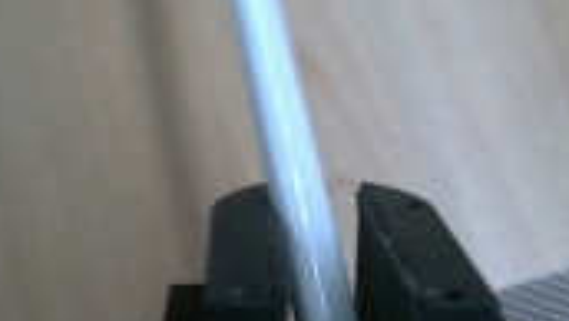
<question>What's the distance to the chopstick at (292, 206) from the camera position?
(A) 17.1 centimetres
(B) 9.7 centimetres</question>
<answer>(B) 9.7 centimetres</answer>
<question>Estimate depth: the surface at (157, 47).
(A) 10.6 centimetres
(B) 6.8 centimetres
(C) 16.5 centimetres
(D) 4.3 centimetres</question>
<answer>(C) 16.5 centimetres</answer>
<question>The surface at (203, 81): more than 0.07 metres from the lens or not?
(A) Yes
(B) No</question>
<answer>(A) Yes</answer>
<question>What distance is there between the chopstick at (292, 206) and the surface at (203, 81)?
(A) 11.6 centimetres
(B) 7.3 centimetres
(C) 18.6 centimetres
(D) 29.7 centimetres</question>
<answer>(B) 7.3 centimetres</answer>
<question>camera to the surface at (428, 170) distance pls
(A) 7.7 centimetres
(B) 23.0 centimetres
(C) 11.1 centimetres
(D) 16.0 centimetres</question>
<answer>(D) 16.0 centimetres</answer>
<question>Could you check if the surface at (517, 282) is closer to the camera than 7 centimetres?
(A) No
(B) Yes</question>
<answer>(A) No</answer>
